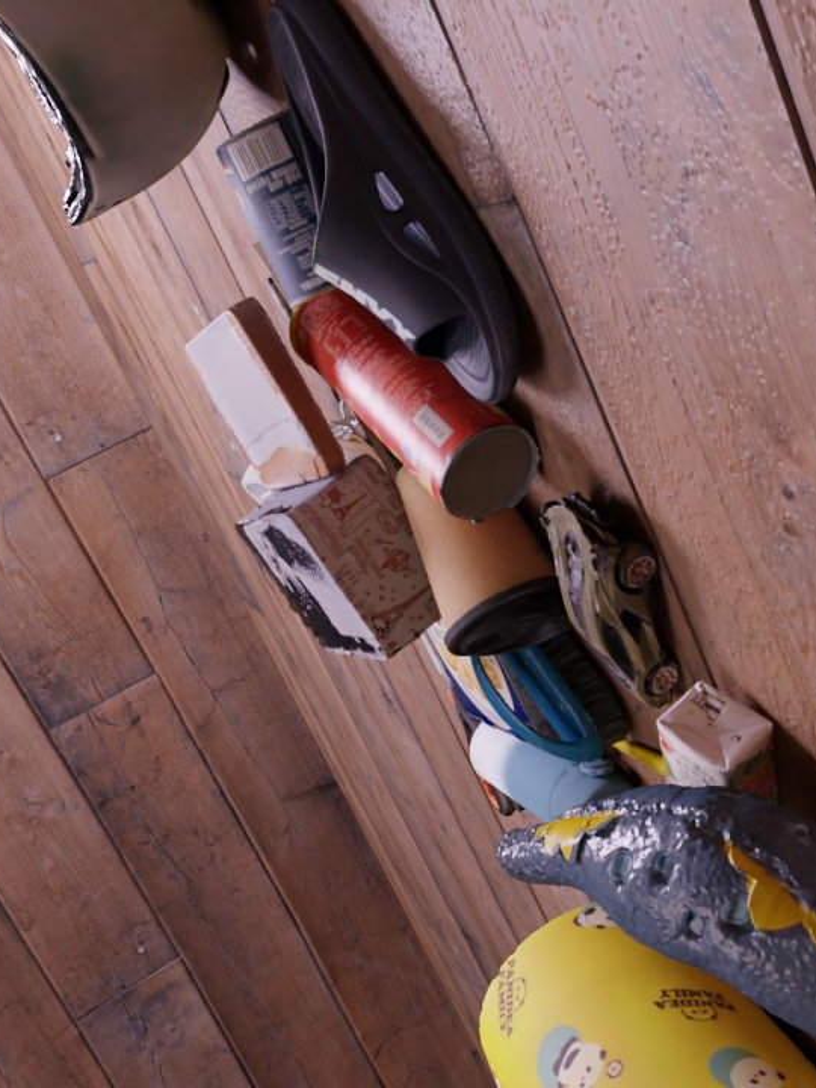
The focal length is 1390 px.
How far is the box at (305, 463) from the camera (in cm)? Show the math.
Edge pixels: (200, 330), (411, 643)
Actual size across the view ≈ 27.5 cm
Apparent size = sqrt((411 - 200)^2 + (643 - 330)^2) = 377 px
Distance = focal length * actual size / apparent size = 1390 * 27.5 / 377 = 101.4 cm
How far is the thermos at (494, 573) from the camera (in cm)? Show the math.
Edge pixels: (406, 468), (465, 656)
Actual size across the view ≈ 13.0 cm
Apparent size = sqrt((465 - 406)^2 + (656 - 468)^2) = 197 px
Distance = focal length * actual size / apparent size = 1390 * 13.0 / 197 = 91.7 cm
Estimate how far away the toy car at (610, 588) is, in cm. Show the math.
Edge pixels: (585, 500), (650, 707)
Actual size across the view ≈ 12.5 cm
Apparent size = sqrt((650 - 585)^2 + (707 - 500)^2) = 217 px
Distance = focal length * actual size / apparent size = 1390 * 12.5 / 217 = 80.1 cm
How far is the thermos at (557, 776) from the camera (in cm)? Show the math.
Edge pixels: (469, 739), (632, 788)
Actual size across the view ≈ 13.3 cm
Apparent size = sqrt((632 - 469)^2 + (788 - 739)^2) = 170 px
Distance = focal length * actual size / apparent size = 1390 * 13.3 / 170 = 108.7 cm
